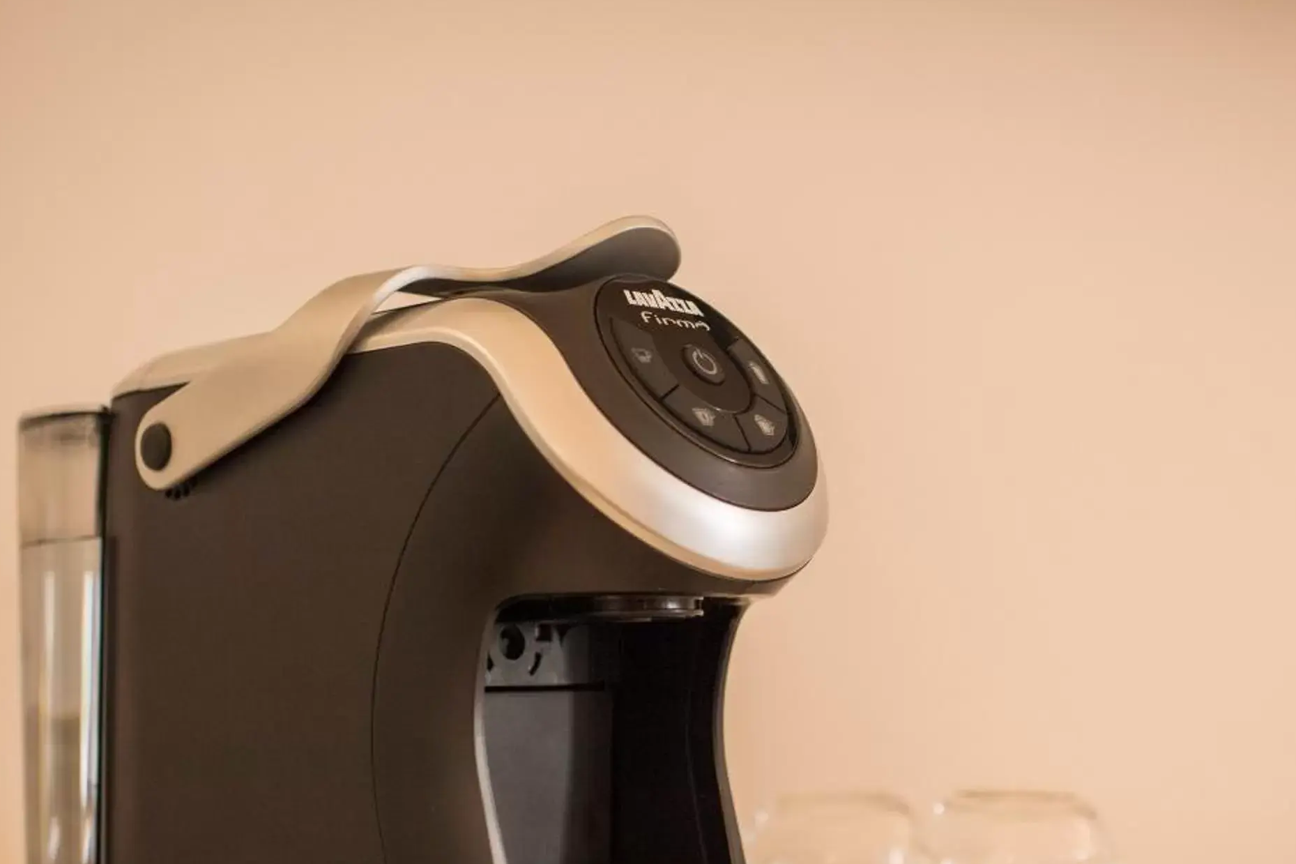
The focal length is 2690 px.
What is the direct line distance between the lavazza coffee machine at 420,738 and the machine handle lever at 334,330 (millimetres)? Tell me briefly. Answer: Just about 132 mm.
